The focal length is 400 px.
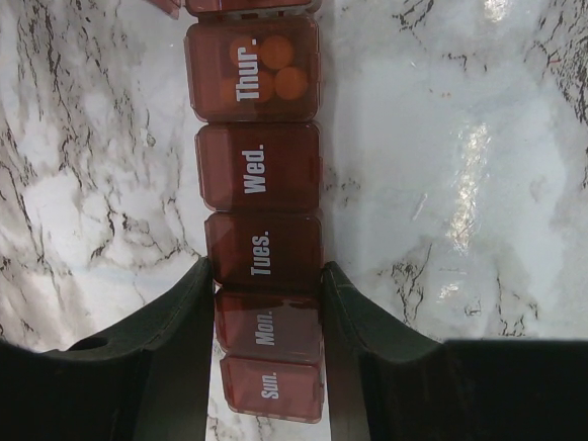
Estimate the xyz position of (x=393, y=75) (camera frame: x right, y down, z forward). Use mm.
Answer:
(32, -47, 129)

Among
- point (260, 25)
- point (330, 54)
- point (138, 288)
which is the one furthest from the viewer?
point (138, 288)

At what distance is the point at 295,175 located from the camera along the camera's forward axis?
0.120 meters

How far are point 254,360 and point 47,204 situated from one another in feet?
0.360

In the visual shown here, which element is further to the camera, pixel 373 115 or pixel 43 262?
pixel 43 262

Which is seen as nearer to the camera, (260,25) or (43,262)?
(260,25)

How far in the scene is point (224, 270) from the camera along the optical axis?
136 mm

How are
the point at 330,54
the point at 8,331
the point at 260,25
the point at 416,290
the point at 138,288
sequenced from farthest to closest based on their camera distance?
the point at 8,331, the point at 138,288, the point at 416,290, the point at 330,54, the point at 260,25

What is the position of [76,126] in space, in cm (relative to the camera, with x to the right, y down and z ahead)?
(-8.5, -3.6, 15.2)

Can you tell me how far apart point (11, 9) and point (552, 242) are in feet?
0.690

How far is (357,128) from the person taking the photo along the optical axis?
0.136 m

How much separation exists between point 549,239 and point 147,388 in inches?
5.43

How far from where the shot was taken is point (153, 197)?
0.157 meters

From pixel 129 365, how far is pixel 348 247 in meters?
0.105

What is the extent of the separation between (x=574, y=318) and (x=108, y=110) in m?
0.191

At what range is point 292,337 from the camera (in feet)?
0.455

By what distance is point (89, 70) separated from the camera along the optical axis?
143 mm

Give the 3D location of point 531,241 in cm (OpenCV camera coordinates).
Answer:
(8.4, 0.7, 14.0)

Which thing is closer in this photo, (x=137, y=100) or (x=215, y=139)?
(x=215, y=139)

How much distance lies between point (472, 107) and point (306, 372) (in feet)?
0.351

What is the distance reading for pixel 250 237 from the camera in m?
0.129

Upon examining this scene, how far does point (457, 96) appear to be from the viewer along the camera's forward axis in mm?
128

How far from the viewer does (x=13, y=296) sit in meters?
0.187
